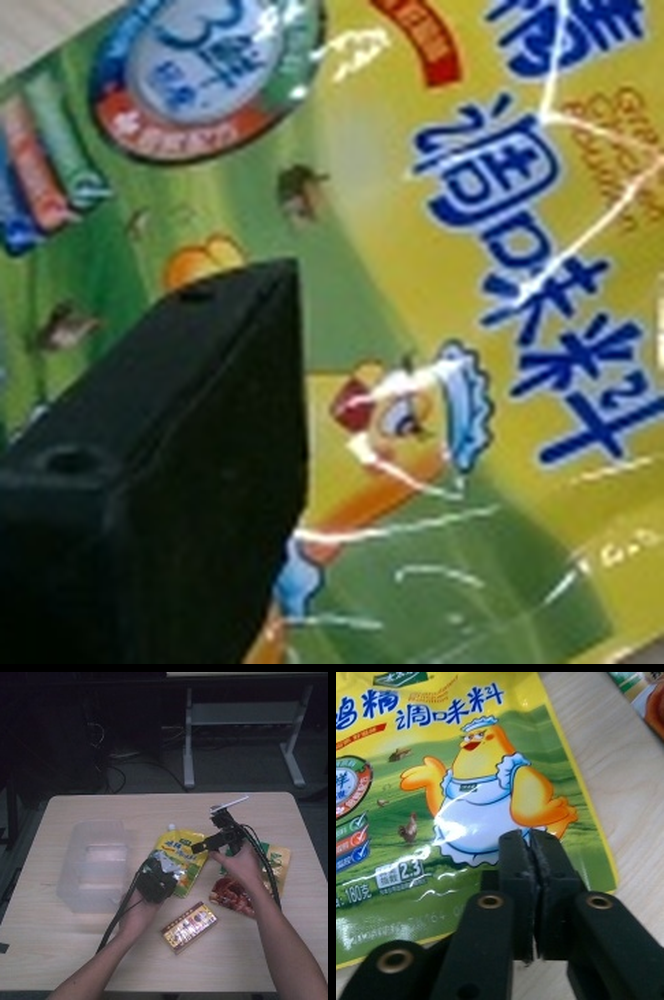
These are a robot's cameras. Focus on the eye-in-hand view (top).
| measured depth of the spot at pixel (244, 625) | 9.0 cm |
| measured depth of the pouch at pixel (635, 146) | 15.4 cm |
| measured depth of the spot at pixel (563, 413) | 14.4 cm |
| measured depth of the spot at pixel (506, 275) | 15.7 cm |
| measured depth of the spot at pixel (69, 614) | 7.2 cm |
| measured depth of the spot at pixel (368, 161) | 16.8 cm |
